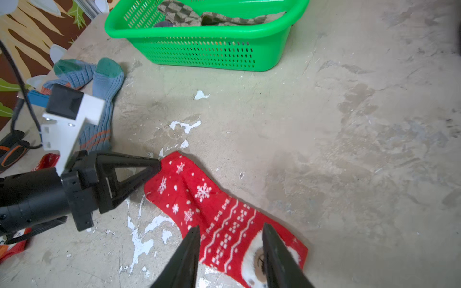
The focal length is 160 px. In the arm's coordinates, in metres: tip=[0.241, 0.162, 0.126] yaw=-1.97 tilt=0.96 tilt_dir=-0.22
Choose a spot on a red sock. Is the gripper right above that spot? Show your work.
Red sock: pixel (212, 207)
Where the gripper would land: (252, 234)
Offset right in the image ≈ -0.051 m
Offset up in the image ≈ 0.028 m
Image right, in the arm's axes = (cos(yaw), sin(yaw)) = (cos(-1.97), sin(-1.97)) = (-0.389, -0.921)
Image up, in the arm's axes = (-sin(yaw), cos(yaw)) = (0.921, -0.389)
Move = offset right × image right + offset up × image up = -0.051 × (-0.389, -0.921) + 0.028 × (0.921, -0.389) = (0.046, 0.036) m
Goal = tip + move = (0.241, 0.162) + (0.046, 0.036) = (0.287, 0.198) m
Length of the move = √(0.046² + 0.036²) = 0.058 m
Lined up (within 0.02 m)? 0.058 ≥ 0.02, so no
